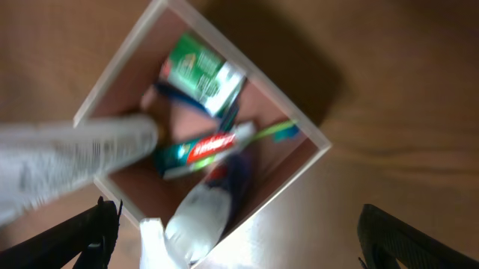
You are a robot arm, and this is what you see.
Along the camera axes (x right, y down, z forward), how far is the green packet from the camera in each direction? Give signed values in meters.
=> (-0.032, -0.061, 0.272)
